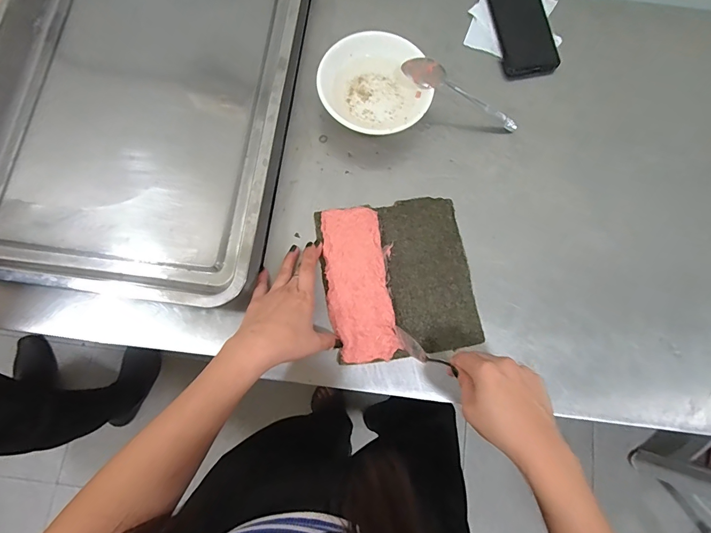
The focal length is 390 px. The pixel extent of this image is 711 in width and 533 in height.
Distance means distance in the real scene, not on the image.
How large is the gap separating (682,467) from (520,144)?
1.163 meters

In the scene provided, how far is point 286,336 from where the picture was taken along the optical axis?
0.376m

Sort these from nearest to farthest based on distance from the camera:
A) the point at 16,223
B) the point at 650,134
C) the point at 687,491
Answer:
the point at 16,223, the point at 650,134, the point at 687,491

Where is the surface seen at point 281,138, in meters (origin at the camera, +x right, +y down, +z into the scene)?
(-0.098, -0.171, 0.520)

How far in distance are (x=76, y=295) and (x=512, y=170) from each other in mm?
583

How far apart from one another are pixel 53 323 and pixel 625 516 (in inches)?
61.57

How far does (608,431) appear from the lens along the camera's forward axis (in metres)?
1.241

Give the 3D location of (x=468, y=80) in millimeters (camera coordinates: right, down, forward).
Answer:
(161, -267, 558)

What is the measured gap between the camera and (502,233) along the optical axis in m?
0.508

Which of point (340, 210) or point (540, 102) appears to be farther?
point (540, 102)

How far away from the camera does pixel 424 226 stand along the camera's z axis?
501mm

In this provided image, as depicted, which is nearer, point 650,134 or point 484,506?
point 650,134

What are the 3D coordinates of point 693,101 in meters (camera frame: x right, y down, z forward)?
(0.476, -0.233, 0.547)

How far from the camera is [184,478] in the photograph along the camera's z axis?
32.3cm

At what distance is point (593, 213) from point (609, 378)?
0.709 ft

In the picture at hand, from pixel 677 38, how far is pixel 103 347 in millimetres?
1528

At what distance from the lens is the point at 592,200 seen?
53.2 cm

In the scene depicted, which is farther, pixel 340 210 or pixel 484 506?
pixel 484 506

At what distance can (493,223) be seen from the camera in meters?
0.510

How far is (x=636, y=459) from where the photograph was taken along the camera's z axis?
3.926 ft

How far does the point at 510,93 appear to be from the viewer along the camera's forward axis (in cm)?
55.7

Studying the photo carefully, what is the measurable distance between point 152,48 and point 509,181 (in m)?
0.583

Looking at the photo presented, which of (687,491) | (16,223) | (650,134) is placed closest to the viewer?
(16,223)
